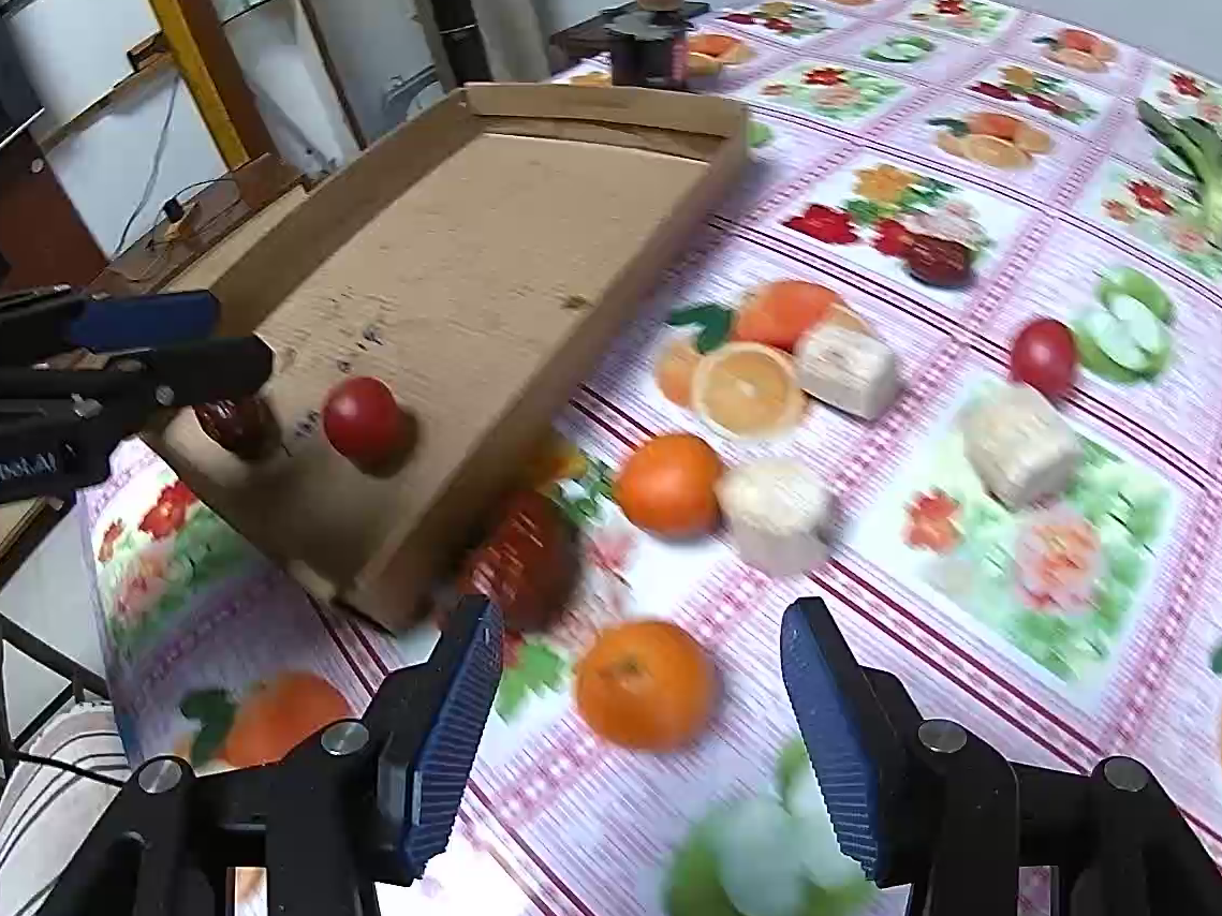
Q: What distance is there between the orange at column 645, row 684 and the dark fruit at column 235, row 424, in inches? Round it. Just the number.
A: 8
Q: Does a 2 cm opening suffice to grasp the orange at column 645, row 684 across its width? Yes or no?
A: No
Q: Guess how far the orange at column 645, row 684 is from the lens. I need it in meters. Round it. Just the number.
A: 0.15
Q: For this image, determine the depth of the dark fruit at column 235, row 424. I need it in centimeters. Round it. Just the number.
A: 24
